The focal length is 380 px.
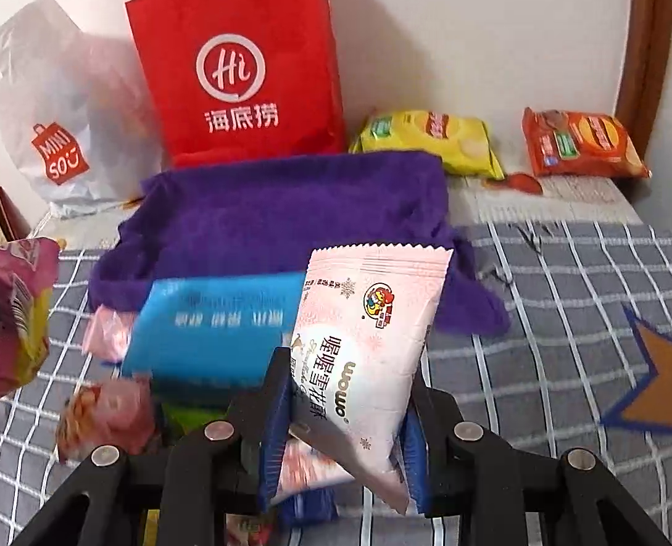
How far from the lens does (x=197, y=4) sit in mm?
314

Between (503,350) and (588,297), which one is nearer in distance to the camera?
(503,350)

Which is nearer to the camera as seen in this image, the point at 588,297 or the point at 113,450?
the point at 113,450

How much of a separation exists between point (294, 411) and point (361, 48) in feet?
1.60

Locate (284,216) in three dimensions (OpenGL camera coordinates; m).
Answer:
(-0.055, 0.060, -0.405)

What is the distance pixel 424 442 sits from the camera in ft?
0.25

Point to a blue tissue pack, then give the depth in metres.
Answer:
[212,324], 0.242 metres

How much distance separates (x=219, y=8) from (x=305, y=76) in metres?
0.13

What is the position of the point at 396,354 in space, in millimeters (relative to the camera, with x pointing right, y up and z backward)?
(14, -19, -88)

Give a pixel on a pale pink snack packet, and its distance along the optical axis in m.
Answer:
[368, 361], 0.092 m

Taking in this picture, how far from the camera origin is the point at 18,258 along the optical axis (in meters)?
0.14

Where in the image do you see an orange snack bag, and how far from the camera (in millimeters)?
(583, 145), 419 millimeters

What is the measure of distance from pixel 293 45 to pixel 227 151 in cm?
16.3

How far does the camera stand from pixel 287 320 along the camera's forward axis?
0.24m

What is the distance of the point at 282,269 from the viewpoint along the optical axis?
0.35m

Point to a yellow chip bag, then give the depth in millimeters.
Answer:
[429, 139], 440 millimeters

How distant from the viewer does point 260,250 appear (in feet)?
1.22

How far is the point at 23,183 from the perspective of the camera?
2.007ft

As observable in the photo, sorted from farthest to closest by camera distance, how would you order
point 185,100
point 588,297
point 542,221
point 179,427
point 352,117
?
point 352,117, point 185,100, point 542,221, point 588,297, point 179,427

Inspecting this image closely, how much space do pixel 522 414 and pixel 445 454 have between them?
0.20 meters

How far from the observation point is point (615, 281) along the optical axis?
29.5cm
